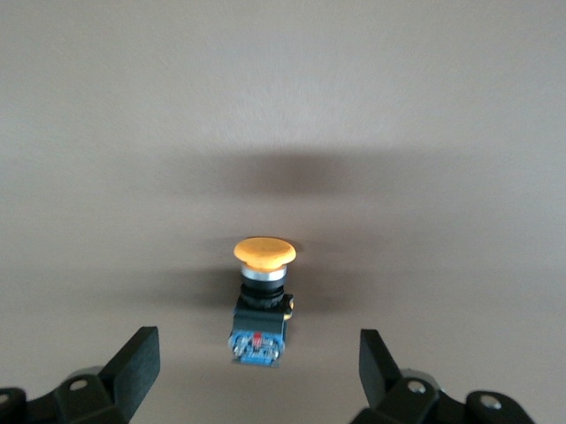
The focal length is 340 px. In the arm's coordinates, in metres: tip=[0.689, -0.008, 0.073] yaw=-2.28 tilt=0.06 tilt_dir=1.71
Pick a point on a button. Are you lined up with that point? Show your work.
Button: pixel (261, 299)
Where the gripper would land: (270, 294)
Offset right in the picture: about -0.007 m
Offset up in the picture: about -0.003 m
Picture right, in the arm's axes = (cos(yaw), sin(yaw)) = (cos(-2.28), sin(-2.28)) = (-0.651, -0.759)
Picture up, in the arm's axes = (-sin(yaw), cos(yaw)) = (0.759, -0.651)
Move = offset right * picture right + offset up * picture up = -0.007 * (-0.651, -0.759) + (-0.003) * (0.759, -0.651) = (0.002, 0.007) m
Target = tip + move = (0.689, -0.008) + (0.002, 0.007) = (0.691, -0.001) m
Distance to move = sqrt(0.002^2 + 0.007^2) = 0.007 m
Lined up (within 0.02 m)? 0.007 < 0.02, so yes
